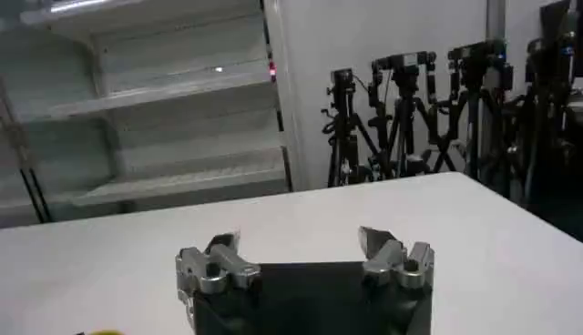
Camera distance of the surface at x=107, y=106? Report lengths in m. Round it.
It's 1.12 meters away.
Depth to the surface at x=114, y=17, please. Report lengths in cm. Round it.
122 centimeters, roughly.
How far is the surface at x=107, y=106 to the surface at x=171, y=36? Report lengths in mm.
~523 millimeters
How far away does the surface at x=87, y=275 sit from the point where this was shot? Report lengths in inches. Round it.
Looks like 19 inches.
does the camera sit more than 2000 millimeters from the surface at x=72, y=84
nope
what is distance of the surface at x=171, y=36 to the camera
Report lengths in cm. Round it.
Estimated at 144 centimeters.
